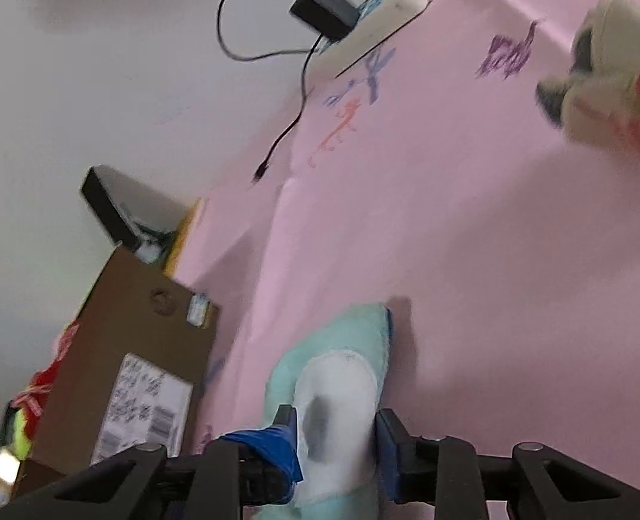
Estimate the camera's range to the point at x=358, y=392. About 13.6 centimeters from the camera.
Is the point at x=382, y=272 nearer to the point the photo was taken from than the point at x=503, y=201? Nope
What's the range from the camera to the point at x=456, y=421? 13.7 centimeters, roughly.
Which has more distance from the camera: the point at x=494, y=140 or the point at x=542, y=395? It's the point at x=494, y=140.
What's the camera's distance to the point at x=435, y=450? I'd say 9.1 centimeters.
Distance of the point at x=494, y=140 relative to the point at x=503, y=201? Roughly 4.3 centimeters in a straight line.
